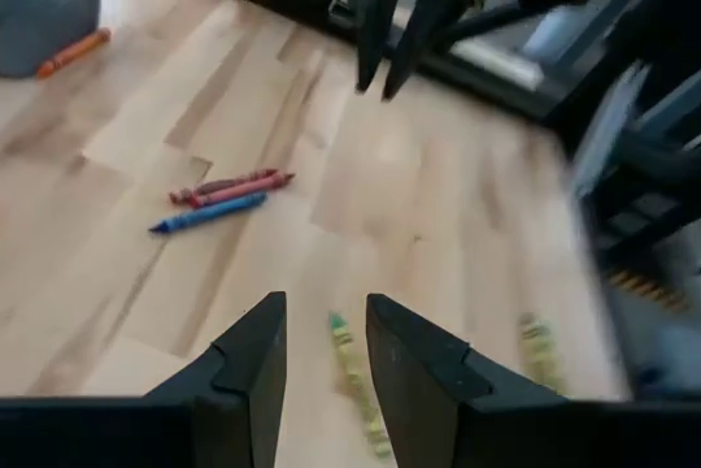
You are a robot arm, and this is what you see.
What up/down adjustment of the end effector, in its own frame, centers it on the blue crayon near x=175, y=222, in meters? 0.03 m down
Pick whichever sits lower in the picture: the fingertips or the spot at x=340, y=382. The spot at x=340, y=382
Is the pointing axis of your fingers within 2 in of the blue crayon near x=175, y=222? No
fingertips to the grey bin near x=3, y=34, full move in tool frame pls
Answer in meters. 0.21 m left, 0.09 m up and 0.23 m forward
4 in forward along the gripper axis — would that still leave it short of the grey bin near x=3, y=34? Yes
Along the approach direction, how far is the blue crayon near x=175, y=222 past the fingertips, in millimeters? 175 mm
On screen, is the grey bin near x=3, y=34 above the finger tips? Yes
